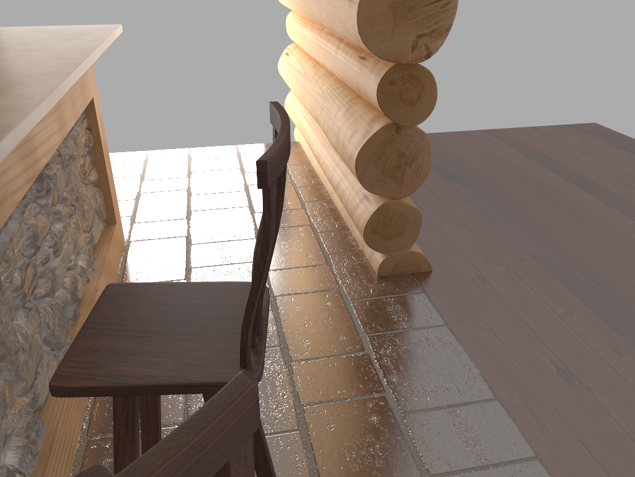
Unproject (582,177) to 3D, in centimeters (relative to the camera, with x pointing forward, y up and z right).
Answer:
(449, 50, 216)

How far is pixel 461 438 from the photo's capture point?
81.3 inches

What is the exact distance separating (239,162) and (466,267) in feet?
7.89

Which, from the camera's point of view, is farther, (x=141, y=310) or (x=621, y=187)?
(x=621, y=187)

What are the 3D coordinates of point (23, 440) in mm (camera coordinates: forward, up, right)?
(1663, -609, -890)

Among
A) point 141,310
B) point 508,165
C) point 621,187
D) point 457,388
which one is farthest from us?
point 508,165

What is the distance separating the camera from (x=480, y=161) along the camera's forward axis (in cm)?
483

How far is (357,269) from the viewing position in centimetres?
317

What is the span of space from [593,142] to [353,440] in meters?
4.46

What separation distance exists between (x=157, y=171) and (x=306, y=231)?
1.73 meters

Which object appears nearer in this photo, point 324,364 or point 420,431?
point 420,431

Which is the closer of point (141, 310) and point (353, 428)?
point (141, 310)

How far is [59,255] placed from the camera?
2.20m

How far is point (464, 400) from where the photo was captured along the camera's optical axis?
7.35 ft

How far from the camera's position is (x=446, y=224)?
371cm

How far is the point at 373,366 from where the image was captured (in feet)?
7.96

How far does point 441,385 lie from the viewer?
232 centimetres

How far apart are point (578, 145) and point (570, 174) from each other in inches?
34.8

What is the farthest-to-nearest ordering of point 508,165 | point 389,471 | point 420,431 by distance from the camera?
1. point 508,165
2. point 420,431
3. point 389,471

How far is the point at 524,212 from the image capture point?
12.7 feet

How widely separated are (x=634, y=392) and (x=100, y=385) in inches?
84.3

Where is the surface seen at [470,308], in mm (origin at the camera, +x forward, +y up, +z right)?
(2819, -361, 787)

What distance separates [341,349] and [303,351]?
0.18m
